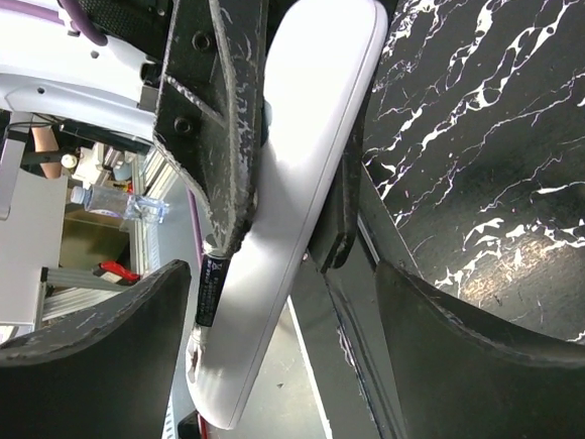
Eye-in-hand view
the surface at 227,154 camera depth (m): 0.097
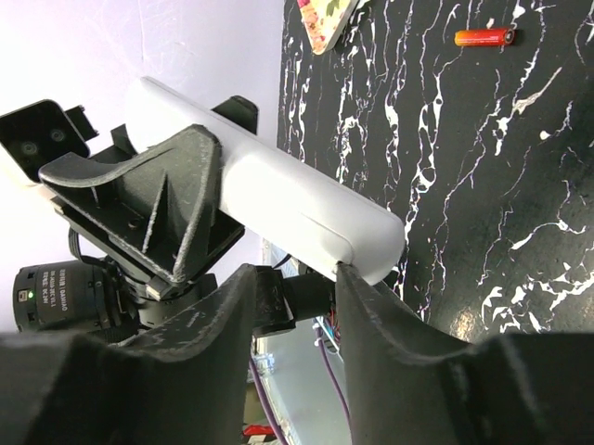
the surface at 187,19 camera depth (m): 0.552
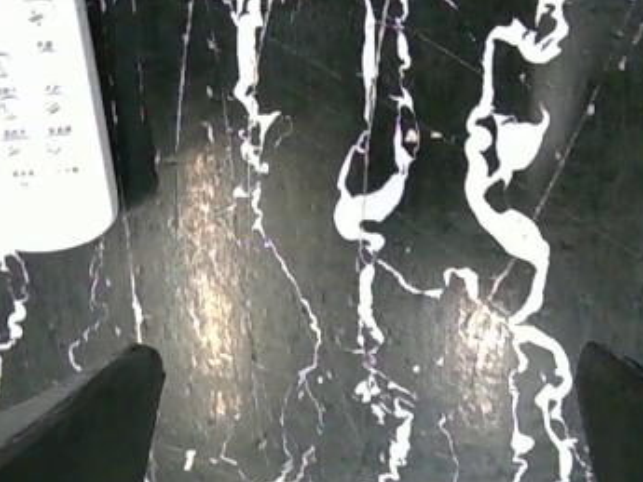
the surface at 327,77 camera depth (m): 0.213
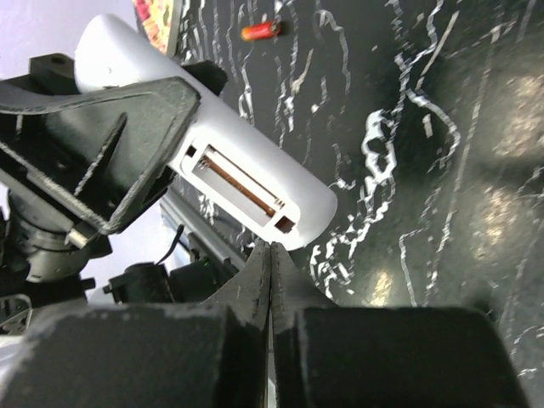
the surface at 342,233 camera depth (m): 0.250
